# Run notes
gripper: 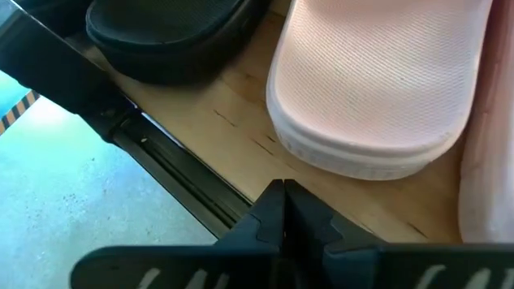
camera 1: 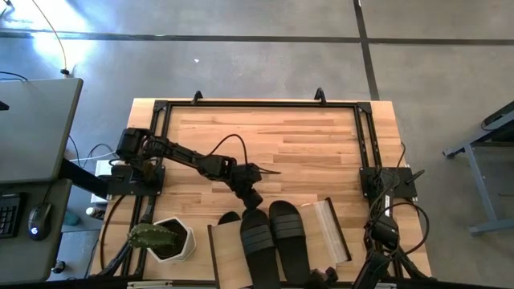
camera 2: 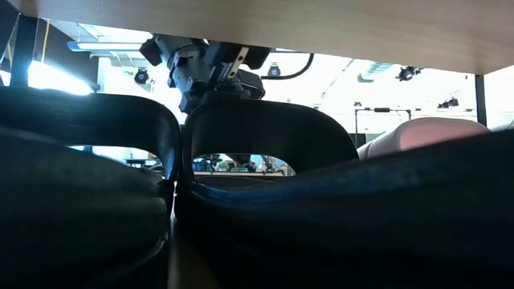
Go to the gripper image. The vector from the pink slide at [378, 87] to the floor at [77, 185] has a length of 1367mm.
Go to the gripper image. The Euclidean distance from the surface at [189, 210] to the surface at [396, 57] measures 111mm.
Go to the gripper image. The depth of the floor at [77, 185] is 1161mm.
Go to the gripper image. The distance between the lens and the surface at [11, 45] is 108mm.
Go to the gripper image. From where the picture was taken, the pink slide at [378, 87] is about 98mm away.
